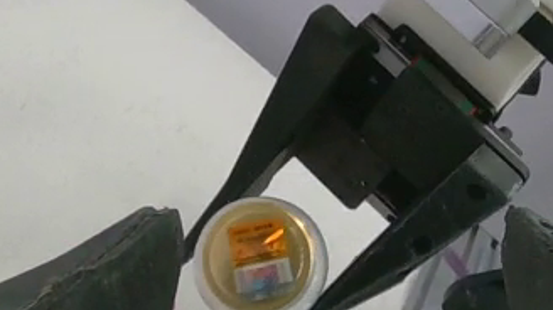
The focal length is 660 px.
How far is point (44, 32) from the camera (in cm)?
57.5
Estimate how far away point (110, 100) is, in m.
0.567
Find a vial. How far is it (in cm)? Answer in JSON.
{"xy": [260, 253], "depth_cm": 21.7}
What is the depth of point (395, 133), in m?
0.264
